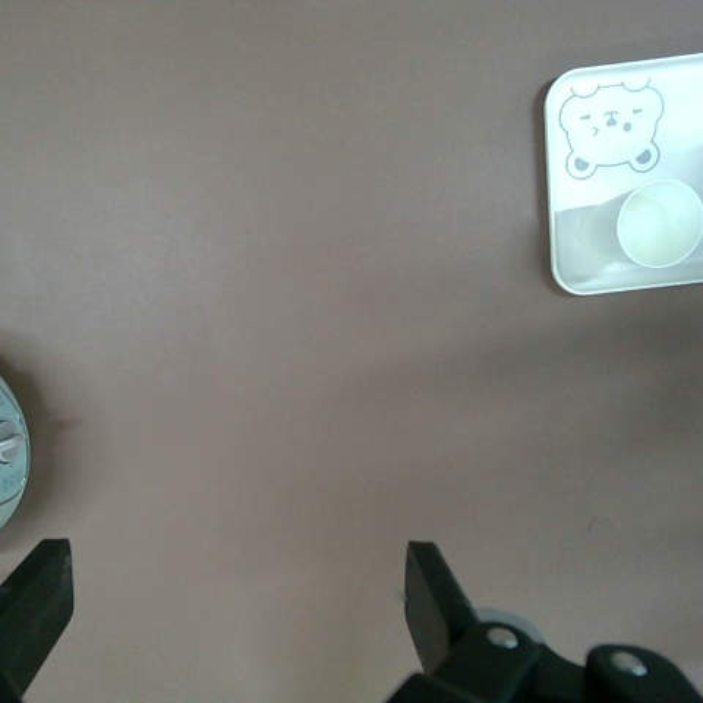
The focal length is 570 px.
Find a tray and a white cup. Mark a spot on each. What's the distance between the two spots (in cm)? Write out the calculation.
Tray: at (629, 125), depth ≈ 56.5 cm
White cup: at (655, 220), depth ≈ 51.3 cm
Gap in the image plane ≈ 10.9 cm
Depth gap = 56.5 − 51.3 = 5.2 cm
Total distance = √(gap in the image plane² + depth gap²) = √(10.9² + 5.2²) = 12.1 cm
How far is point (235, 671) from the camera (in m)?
0.659
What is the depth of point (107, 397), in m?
0.616
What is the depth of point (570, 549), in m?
0.630
